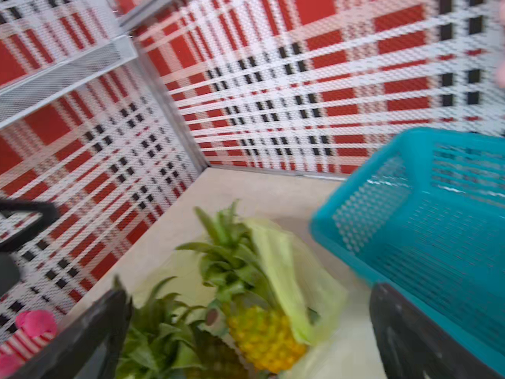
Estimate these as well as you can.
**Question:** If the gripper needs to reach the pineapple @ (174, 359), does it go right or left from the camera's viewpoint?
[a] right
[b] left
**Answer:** [b] left

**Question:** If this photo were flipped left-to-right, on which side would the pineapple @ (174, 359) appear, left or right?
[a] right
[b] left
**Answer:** [a] right

